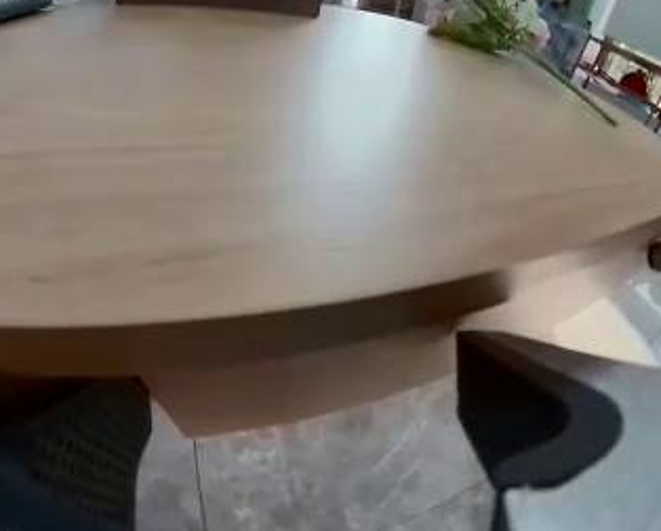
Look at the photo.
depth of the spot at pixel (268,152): 6.1 centimetres
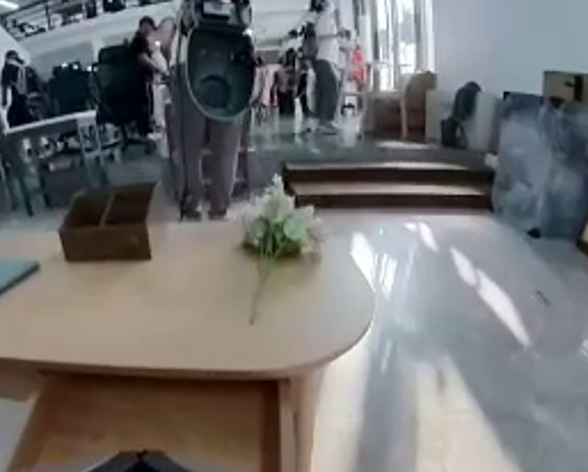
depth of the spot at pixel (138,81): 312.2 centimetres
